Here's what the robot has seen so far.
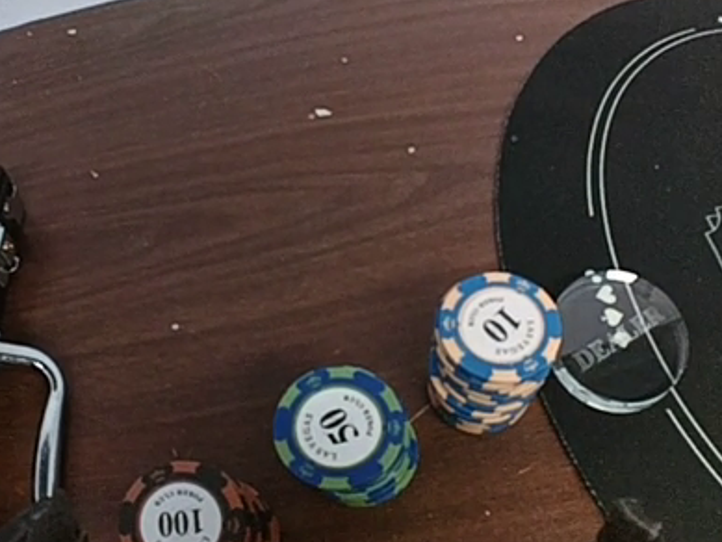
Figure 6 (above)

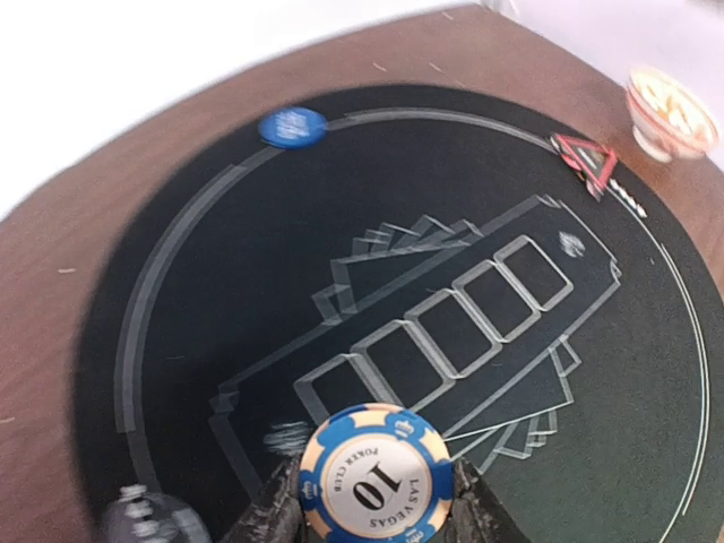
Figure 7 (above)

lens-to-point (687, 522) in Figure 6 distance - 20 centimeters
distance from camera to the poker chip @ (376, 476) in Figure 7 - 9 centimeters
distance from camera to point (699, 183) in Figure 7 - 29 centimeters
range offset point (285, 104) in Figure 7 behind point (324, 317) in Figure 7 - 10 centimeters
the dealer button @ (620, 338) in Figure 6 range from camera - 24 centimeters
